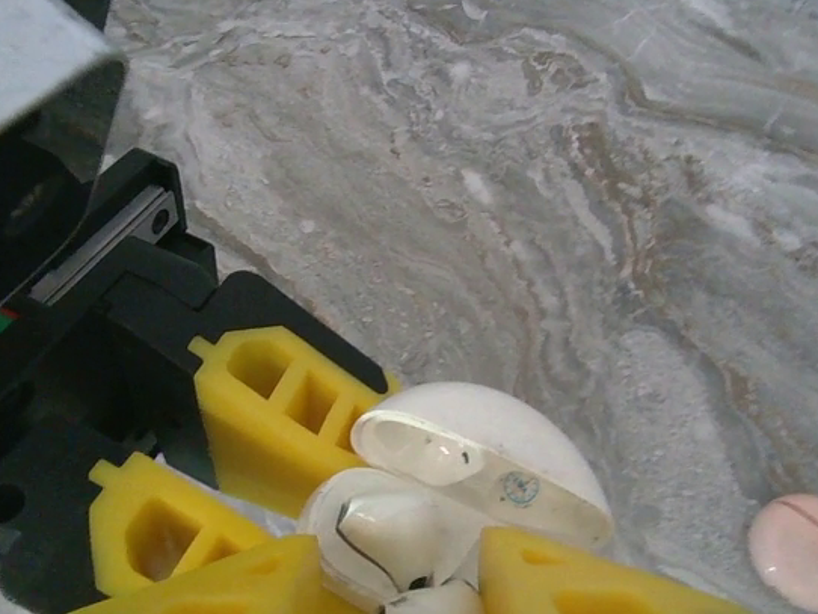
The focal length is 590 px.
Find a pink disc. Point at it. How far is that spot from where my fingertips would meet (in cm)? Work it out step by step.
Where the fingertips would meet: at (400, 559), depth ≈ 9.4 cm
Pink disc: at (811, 551), depth ≈ 25.4 cm
Forward = object depth − fingertip depth = 25.4 − 9.4 = 16.0 cm
Right of the fingertips ≈ 18.1 cm
Down from the fingertips ≈ 5.8 cm
Distance = √(forward² + right² + down²) = √(16.0² + 18.1² + 5.8²) = 24.8 cm
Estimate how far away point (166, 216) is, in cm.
13.7
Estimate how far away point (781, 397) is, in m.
0.304
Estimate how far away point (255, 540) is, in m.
0.097
